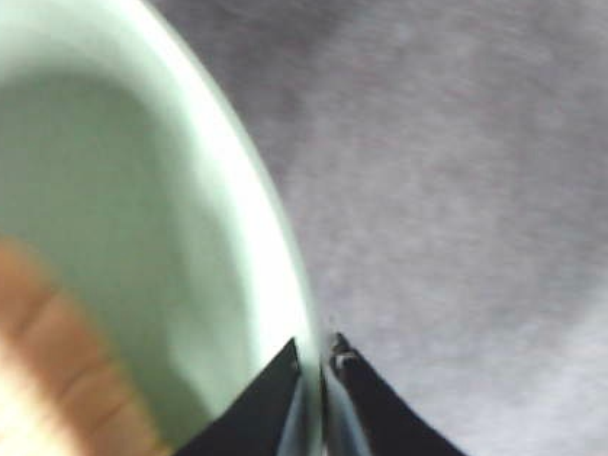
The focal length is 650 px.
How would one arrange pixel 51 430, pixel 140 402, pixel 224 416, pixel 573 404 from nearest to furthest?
pixel 224 416, pixel 51 430, pixel 140 402, pixel 573 404

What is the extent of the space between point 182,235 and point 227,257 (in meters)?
0.01

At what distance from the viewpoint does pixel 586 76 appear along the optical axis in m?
0.22

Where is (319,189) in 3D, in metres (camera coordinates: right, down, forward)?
(0.006, -0.015, 0.256)

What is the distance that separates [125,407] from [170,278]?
32mm

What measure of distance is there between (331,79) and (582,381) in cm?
14.3

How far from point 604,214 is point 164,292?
5.75 inches

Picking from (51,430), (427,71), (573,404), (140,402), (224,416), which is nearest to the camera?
(224,416)

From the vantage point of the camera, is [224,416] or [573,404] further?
[573,404]

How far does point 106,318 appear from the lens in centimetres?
16.9

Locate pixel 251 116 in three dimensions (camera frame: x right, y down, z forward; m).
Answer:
(-0.022, -0.046, 0.271)

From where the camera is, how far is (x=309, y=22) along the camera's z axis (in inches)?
10.25

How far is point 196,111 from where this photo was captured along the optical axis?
0.14 metres

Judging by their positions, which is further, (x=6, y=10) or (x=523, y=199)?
(x=523, y=199)

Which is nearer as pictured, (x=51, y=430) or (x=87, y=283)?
(x=51, y=430)

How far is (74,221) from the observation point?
0.553 ft

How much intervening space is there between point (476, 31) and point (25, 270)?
170mm

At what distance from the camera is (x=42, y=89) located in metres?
0.16

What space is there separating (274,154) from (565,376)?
136 millimetres

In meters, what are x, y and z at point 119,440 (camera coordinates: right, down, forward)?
(-0.042, 0.049, 0.151)

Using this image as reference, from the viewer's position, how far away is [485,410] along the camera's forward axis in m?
0.23

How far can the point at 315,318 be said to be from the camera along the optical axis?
0.407 ft

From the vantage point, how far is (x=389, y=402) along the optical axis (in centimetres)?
10.1
